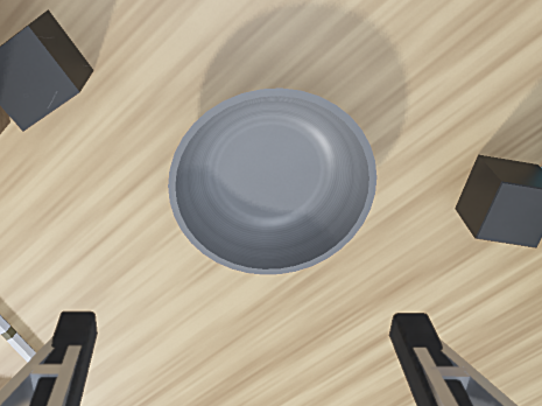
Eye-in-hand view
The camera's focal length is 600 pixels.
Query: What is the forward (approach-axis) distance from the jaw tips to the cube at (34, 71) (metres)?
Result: 0.090 metres
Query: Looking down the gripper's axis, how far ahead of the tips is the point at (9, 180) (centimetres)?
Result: 12.0 centimetres
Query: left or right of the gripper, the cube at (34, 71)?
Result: left
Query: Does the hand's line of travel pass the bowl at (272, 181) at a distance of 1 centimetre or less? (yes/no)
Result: no
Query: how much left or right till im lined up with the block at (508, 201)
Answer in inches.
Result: right: 4.3 inches
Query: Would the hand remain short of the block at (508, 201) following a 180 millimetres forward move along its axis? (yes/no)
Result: no
